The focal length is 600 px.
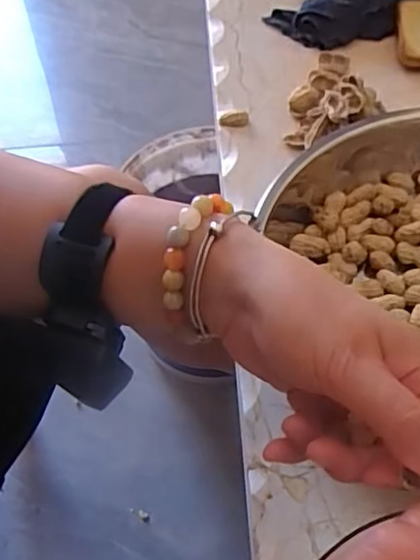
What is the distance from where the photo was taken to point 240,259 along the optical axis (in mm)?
271

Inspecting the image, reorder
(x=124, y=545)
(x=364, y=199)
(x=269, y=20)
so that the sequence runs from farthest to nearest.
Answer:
(x=124, y=545) → (x=269, y=20) → (x=364, y=199)

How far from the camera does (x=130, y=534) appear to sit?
78.1cm

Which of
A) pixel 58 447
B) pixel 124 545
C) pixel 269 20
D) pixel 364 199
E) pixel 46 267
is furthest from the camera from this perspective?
pixel 58 447

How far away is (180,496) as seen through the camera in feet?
2.659

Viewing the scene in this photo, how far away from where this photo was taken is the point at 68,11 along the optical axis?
1.493 m

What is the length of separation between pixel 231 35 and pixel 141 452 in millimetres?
545

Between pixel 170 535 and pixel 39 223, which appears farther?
pixel 170 535

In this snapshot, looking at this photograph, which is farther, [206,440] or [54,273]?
[206,440]

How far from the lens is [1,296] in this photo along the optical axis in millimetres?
333

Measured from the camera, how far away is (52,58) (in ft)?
4.720

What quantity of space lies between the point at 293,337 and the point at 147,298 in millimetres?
82

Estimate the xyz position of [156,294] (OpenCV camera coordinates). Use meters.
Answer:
(-0.026, 0.008, 0.291)

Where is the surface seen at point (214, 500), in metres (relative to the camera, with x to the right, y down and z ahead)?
(0.007, 0.309, 0.804)

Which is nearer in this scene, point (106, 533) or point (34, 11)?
point (106, 533)

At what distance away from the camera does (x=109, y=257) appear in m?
0.303

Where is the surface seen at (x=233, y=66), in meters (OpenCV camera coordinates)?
(0.019, -0.183, 0.575)

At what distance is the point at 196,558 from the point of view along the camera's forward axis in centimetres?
76.1

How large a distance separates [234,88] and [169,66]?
0.853m

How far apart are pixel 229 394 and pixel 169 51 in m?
0.839

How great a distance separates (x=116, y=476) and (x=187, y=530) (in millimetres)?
130

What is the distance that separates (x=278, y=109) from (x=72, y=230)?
282mm

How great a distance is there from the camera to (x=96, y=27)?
1.455 meters
